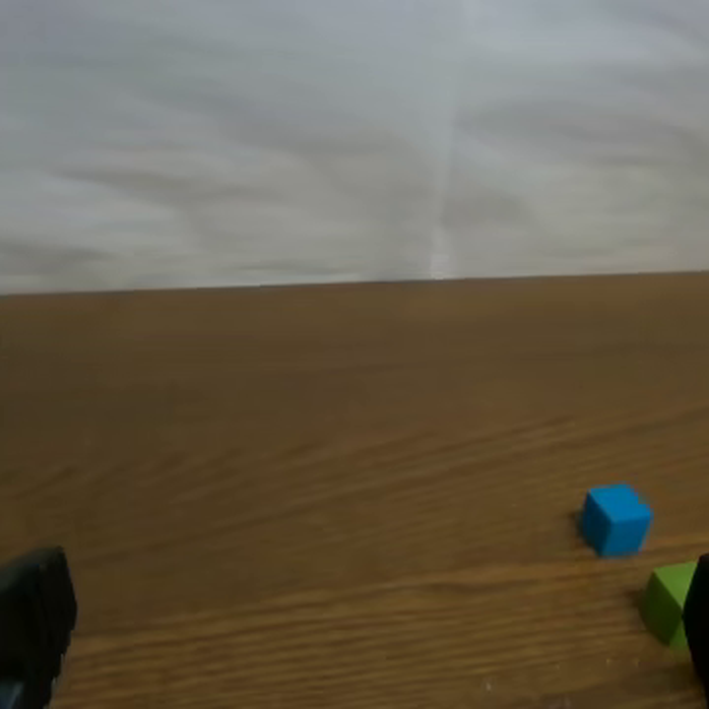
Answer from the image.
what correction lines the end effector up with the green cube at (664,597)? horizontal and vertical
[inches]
Right 5.0 inches, down 6.3 inches.
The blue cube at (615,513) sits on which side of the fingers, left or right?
Right.
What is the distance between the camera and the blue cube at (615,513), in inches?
Approx. 13.5 inches.
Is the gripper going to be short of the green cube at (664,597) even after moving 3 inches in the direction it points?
Yes.
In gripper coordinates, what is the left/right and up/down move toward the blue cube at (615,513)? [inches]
Right 4.6 inches, down 6.1 inches.
